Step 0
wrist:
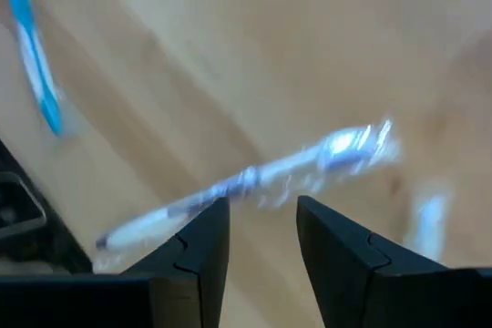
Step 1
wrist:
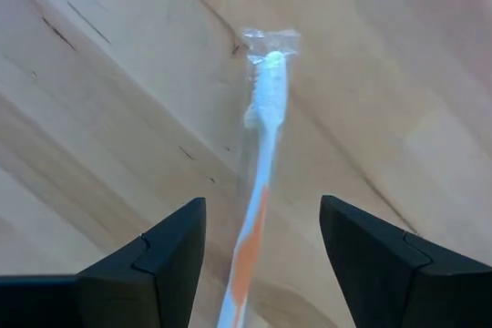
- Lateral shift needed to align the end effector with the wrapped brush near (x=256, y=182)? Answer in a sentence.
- Seen from the wrist camera, the wrapped brush near (x=256, y=182) is offset from the fingertips by 0.3 cm left.
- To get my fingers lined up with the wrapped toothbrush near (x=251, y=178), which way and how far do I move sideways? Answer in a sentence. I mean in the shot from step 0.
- The lateral offset of the wrapped toothbrush near (x=251, y=178) from the gripper fingertips is 0.4 cm left.
